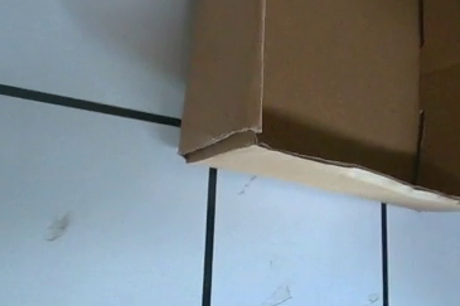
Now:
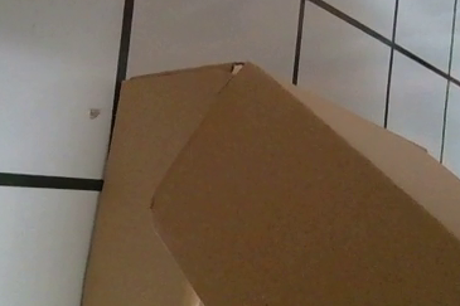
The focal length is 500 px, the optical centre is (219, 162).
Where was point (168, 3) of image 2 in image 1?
out of view
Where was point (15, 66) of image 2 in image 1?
out of view
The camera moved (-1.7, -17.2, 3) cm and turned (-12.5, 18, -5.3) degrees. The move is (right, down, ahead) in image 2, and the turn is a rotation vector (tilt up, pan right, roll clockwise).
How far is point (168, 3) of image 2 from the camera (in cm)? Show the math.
Match in image 1: out of view, so can't triangulate
Depth ~ 18.5 cm
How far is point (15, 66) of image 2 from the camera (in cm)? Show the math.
Match in image 1: out of view, so can't triangulate
Depth ~ 14.6 cm
